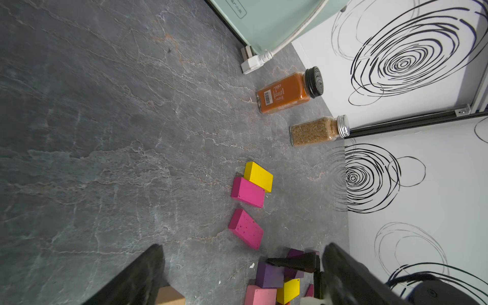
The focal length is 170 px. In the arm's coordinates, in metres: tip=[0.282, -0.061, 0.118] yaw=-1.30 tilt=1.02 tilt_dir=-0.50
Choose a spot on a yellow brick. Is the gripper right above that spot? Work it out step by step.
Yellow brick: at (256, 175)
Spot straight below the gripper: (157, 224)
Error right in the picture: about 0.141 m
Error up in the picture: about 0.051 m
Picture right, in the arm's axes = (cos(yaw), sin(yaw)) = (cos(-1.30), sin(-1.30)) = (0.267, -0.964)
Picture up, in the arm's axes = (-sin(yaw), cos(yaw)) = (0.964, 0.267)
Move = error right * picture right + error up * picture up = 0.141 * (0.267, -0.964) + 0.051 * (0.964, 0.267) = (0.087, -0.122) m
Goal = tip + move = (0.282, -0.061) + (0.087, -0.122) = (0.369, -0.183) m
Length of the move = sqrt(0.087^2 + (-0.122)^2) = 0.150 m
Lined up (within 0.02 m)? 0.150 >= 0.02, so no
